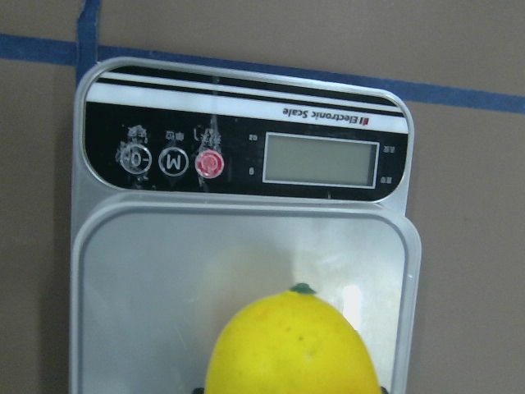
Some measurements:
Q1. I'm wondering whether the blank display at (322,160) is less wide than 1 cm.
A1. No

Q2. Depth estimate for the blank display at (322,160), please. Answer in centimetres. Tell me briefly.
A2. The distance between the lens and the blank display at (322,160) is 18.2 cm.

